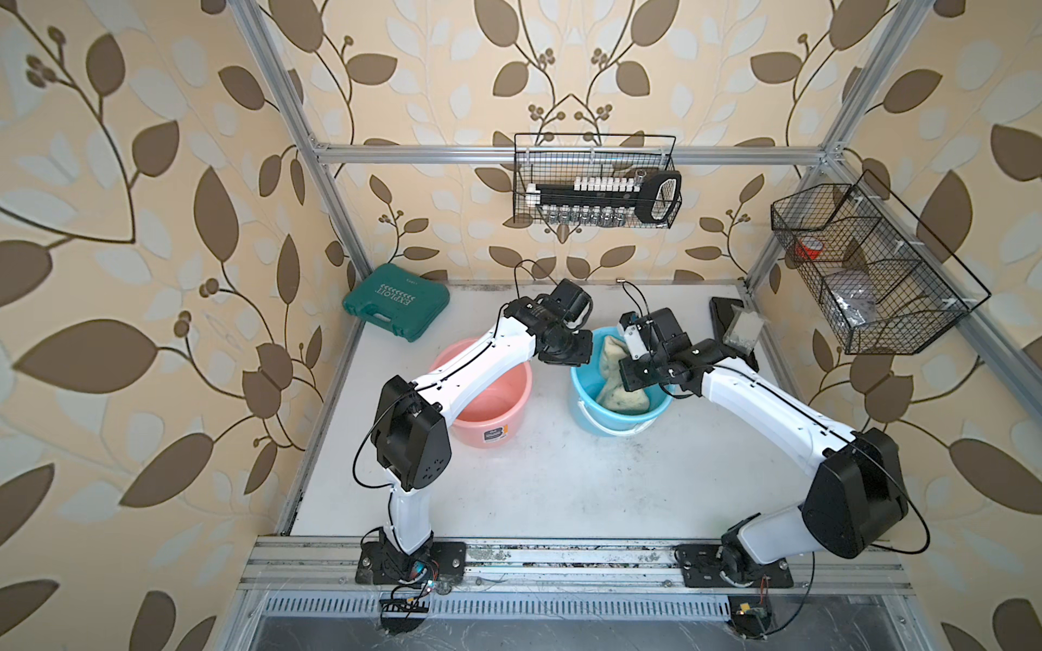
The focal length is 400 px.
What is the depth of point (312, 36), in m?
0.776
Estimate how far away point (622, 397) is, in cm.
84.3
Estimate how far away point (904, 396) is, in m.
0.743
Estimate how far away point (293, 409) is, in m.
0.879
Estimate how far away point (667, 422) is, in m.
0.941
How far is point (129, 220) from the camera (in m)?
0.540
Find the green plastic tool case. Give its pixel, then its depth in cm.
(406, 301), 110.9 cm
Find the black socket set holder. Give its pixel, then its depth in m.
(648, 197), 0.848 m
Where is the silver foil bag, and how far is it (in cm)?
(853, 291), 74.5 cm
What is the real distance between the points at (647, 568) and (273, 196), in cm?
104.6
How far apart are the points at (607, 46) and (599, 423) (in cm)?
73.8
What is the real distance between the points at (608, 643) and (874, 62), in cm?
119.4
